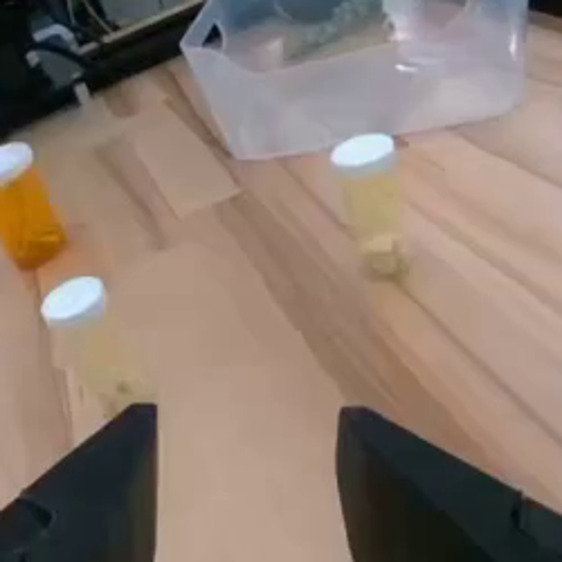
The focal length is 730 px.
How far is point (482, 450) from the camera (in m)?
0.244
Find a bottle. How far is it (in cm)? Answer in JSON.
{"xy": [365, 156], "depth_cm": 30.0}
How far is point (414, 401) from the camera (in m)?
0.271
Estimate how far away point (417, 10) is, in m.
0.447
